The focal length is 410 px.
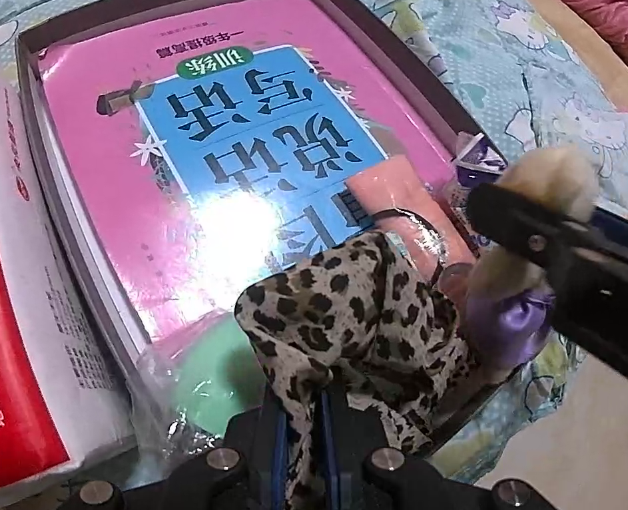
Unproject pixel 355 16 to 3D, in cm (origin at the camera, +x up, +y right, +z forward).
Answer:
(17.6, 3.1, 26.3)

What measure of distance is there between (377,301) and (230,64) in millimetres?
196

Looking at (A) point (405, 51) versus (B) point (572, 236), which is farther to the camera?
(A) point (405, 51)

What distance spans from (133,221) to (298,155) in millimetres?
95

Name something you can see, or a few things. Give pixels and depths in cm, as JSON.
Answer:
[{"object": "leopard-print cloth", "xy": [358, 322], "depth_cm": 10.6}, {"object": "bear", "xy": [551, 182], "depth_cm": 11.9}, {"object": "dark shallow box", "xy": [351, 2], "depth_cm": 25.9}, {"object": "purple packet", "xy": [475, 149], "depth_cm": 20.9}]

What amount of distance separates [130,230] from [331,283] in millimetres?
120

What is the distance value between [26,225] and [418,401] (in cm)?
14.5

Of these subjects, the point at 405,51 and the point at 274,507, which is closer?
the point at 274,507

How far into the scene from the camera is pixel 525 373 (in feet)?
0.699

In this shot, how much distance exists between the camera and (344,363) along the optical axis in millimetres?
109

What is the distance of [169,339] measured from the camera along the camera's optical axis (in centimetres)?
15.0

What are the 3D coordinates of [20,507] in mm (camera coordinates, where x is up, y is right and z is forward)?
(-112, -133, 123)

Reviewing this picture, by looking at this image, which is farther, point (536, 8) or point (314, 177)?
point (536, 8)

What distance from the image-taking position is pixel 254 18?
0.258 m

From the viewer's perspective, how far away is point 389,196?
0.208 meters

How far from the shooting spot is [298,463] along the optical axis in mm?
98

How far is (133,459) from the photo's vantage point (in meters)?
0.151

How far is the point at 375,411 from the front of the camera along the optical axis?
3.75 inches
